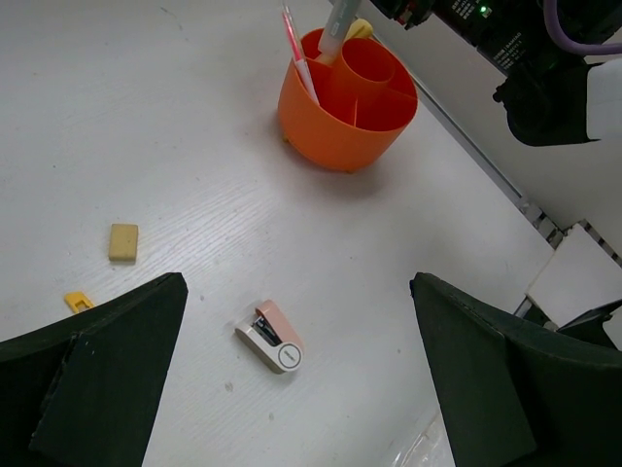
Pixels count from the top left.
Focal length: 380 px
Query: Is the tan eraser cube to the gripper's left or to its right?
Result: left
Query: Going 7.1 centimetres along the direction the fingers point: short of the tan eraser cube still?
Result: yes
